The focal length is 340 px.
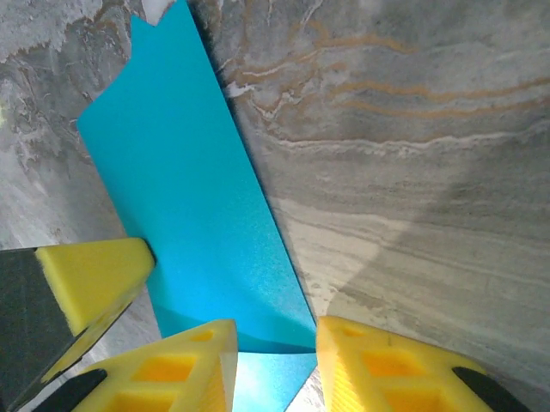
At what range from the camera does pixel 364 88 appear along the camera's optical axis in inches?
2.49

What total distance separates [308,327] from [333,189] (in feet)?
0.14

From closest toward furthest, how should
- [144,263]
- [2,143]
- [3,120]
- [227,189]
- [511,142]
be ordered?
[511,142], [227,189], [144,263], [3,120], [2,143]

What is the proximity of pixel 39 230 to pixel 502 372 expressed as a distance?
1.057 ft

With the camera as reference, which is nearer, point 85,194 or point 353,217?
point 353,217

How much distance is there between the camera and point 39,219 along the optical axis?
0.876 feet

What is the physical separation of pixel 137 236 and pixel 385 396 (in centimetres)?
12.4

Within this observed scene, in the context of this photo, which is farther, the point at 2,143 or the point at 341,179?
the point at 2,143

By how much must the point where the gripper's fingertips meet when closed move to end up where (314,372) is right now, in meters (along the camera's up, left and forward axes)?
(-0.016, -0.011, 0.009)

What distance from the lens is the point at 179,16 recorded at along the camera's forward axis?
0.09 metres

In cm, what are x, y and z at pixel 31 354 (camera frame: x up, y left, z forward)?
(-5.2, 8.6, 11.7)

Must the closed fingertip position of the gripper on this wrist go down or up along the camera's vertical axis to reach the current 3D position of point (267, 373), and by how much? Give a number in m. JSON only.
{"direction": "down", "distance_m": 0.023}

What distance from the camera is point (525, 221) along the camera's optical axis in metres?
0.05

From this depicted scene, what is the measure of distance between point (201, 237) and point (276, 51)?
66 millimetres

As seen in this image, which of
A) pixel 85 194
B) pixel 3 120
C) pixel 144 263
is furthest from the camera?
pixel 3 120

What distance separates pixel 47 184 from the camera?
21.8 centimetres

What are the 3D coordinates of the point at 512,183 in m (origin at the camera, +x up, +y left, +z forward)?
(0.004, -0.038, 0.053)

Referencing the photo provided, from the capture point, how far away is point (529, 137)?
50mm

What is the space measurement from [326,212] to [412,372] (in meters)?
0.04

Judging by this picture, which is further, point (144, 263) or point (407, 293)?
point (144, 263)

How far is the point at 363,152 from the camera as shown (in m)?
0.07

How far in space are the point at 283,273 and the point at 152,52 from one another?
7.6 centimetres

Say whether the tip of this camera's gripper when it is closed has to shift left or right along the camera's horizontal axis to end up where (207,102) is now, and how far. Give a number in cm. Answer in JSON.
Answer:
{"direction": "left", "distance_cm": 2.0}

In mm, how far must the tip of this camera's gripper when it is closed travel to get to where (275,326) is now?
12

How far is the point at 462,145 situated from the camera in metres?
0.06

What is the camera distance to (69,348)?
11.9cm

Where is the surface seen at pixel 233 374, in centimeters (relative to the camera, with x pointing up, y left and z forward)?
(-4.4, 1.1, 8.7)
